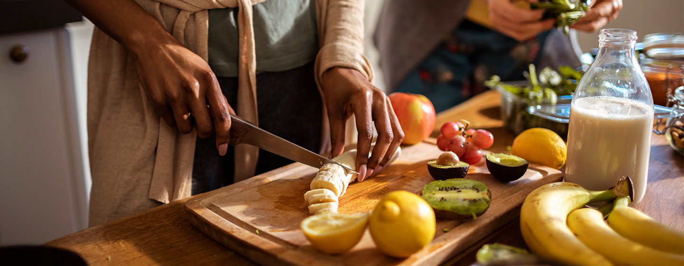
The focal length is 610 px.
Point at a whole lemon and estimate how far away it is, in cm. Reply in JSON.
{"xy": [402, 223], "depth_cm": 56.0}
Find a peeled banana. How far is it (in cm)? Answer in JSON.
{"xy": [333, 183], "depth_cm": 71.3}
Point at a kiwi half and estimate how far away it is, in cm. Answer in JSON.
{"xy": [457, 198], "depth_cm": 65.3}
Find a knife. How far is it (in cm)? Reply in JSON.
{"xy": [274, 144], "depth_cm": 78.2}
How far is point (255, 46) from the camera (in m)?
0.832
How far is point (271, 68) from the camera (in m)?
0.859
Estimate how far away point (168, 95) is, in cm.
72.6
